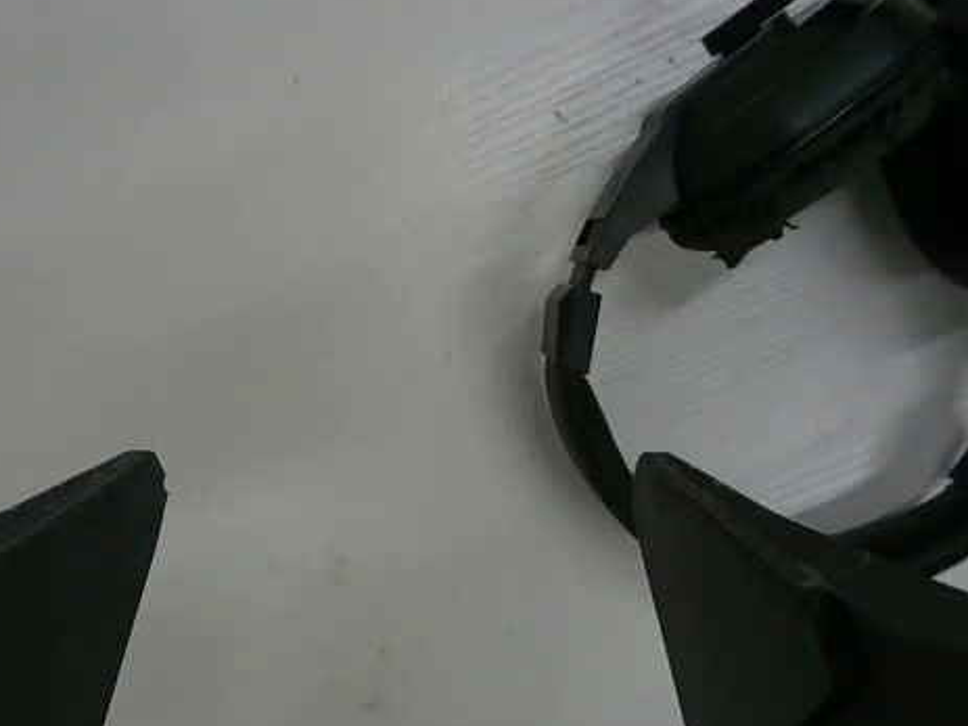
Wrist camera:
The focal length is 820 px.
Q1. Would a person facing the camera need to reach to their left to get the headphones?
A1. Yes.

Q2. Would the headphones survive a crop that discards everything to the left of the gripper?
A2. Yes.

